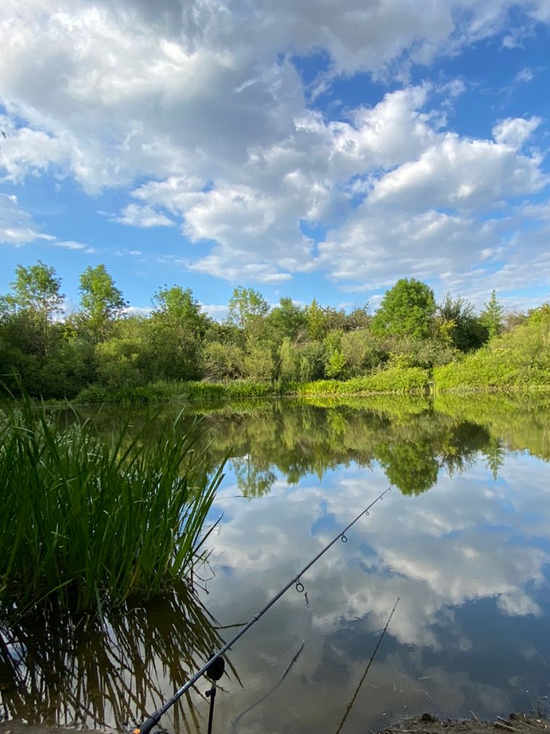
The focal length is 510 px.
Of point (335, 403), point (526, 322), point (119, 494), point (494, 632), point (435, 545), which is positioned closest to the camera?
point (494, 632)

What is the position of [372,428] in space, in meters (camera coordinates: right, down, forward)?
(3.04, 1.96, 15.35)

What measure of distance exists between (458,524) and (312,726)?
12.4ft

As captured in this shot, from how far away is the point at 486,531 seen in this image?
526 centimetres

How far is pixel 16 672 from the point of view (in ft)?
10.1

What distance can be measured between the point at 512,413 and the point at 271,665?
55.4 ft

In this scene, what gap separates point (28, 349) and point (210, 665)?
1347 inches

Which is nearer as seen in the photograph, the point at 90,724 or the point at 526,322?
the point at 90,724

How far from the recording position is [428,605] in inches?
143

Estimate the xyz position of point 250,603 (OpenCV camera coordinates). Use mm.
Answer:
(-184, 1921, 4023)

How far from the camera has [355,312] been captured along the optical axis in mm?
49108

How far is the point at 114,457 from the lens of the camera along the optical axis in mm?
3636

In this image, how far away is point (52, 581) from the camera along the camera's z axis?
361 cm

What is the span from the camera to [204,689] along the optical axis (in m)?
2.84

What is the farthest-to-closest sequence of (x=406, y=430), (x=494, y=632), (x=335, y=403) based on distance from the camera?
(x=335, y=403)
(x=406, y=430)
(x=494, y=632)

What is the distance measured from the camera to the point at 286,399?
33.9m

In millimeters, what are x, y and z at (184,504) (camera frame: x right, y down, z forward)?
(-718, 1147, 4220)

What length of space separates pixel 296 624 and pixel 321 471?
5826 millimetres

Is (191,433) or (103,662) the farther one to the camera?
(191,433)

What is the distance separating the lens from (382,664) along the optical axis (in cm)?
287

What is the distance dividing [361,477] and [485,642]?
18.4 feet

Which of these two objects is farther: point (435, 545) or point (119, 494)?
point (435, 545)

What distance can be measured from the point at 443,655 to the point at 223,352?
34416 mm
